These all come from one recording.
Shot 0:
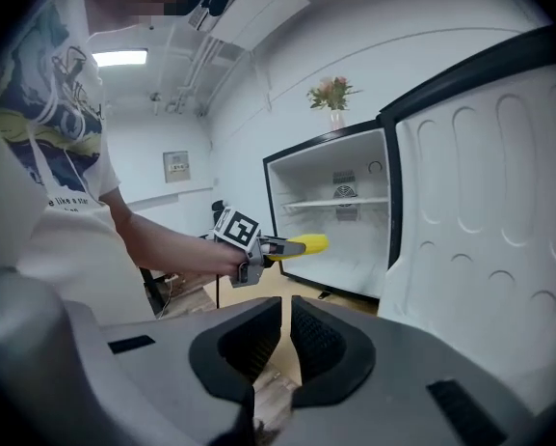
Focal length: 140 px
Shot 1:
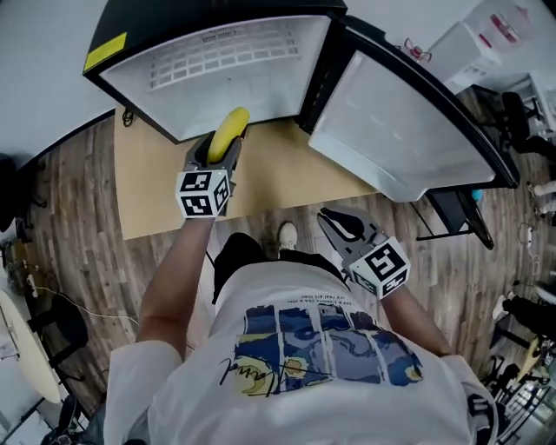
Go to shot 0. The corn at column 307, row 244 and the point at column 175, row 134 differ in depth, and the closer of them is the corn at column 307, row 244.
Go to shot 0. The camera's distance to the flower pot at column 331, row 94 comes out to 392 millimetres.
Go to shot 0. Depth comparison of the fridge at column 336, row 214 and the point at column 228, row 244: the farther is the fridge at column 336, row 214.
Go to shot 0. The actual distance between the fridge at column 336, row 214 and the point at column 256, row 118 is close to 1567 millimetres.
